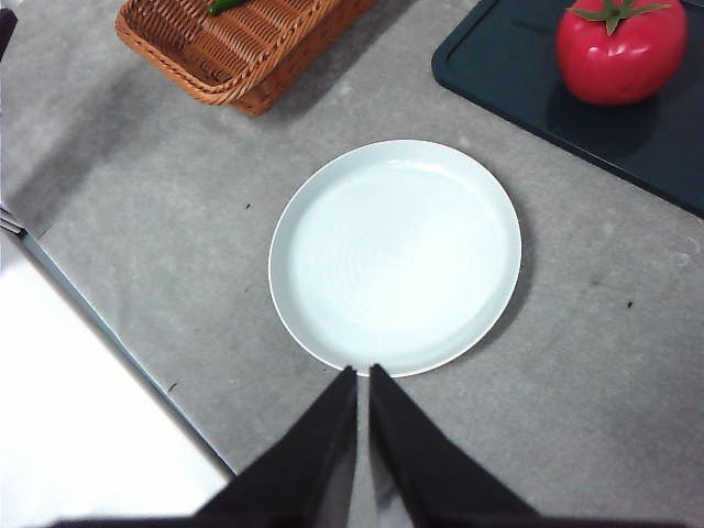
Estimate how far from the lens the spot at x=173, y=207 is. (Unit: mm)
444 millimeters
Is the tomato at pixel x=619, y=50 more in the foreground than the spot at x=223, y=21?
yes
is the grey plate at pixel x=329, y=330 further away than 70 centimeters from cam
no
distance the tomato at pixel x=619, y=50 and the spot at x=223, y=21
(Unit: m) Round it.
0.37 meters
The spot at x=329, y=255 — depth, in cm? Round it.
38 centimeters
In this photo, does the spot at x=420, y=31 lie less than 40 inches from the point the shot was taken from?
yes
